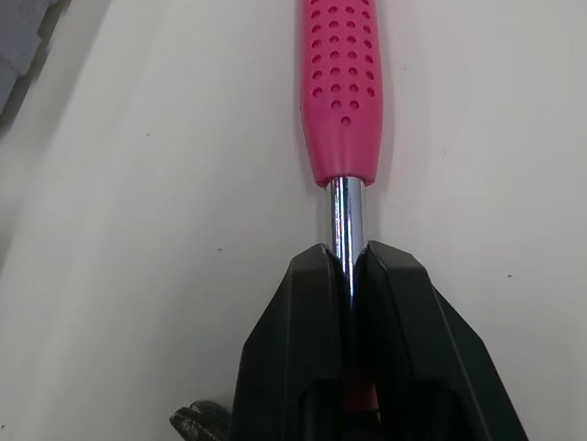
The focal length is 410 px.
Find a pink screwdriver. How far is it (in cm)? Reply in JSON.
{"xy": [341, 70], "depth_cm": 10.4}
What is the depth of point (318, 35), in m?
0.108
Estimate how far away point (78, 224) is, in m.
0.104
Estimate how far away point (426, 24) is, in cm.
11.8
